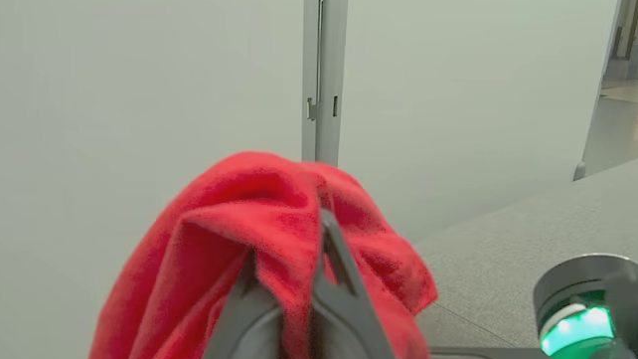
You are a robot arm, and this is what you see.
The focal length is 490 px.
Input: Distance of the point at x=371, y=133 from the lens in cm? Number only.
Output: 89.2
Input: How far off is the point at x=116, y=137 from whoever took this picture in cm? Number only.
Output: 59.9
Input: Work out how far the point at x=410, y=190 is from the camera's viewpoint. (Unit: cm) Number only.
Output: 100.9
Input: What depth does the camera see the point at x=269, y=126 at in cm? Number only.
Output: 74.3
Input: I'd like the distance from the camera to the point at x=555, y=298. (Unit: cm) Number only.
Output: 17.2
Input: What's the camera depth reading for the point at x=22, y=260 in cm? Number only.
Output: 56.3
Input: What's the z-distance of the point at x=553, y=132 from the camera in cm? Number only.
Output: 130.2
